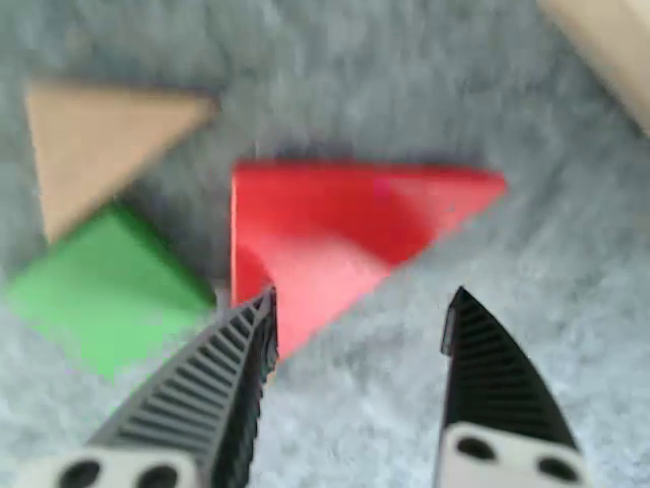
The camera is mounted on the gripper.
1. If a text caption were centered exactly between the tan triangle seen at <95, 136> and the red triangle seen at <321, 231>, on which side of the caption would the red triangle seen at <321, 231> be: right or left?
right
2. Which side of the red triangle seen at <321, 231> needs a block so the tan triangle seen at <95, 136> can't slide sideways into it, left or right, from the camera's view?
left
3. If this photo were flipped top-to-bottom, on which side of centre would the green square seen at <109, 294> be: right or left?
left
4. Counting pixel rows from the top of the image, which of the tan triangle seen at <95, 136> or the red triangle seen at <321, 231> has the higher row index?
the red triangle
